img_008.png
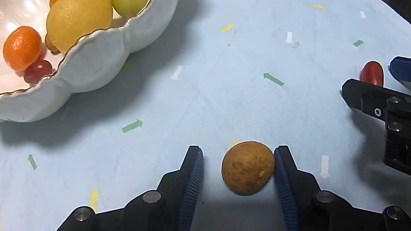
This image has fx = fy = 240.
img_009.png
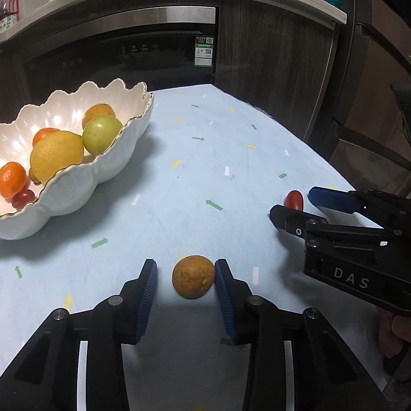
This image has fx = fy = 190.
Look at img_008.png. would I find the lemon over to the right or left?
left

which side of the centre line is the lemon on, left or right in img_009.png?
left

